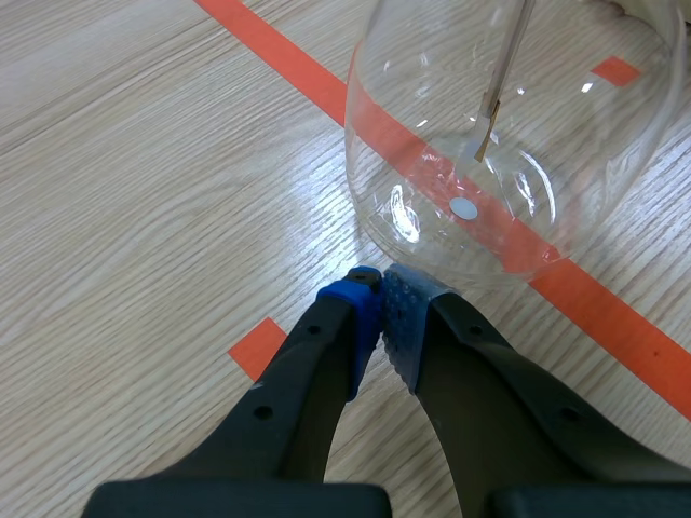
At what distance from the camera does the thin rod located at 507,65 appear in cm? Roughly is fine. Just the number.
12

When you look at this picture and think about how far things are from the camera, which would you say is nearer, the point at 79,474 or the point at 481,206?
point at 79,474

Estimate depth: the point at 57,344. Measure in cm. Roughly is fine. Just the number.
16

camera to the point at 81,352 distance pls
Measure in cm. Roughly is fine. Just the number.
16

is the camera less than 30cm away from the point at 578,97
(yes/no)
yes

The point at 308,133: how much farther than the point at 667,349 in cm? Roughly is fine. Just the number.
5

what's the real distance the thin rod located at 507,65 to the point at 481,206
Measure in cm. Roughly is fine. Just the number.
6

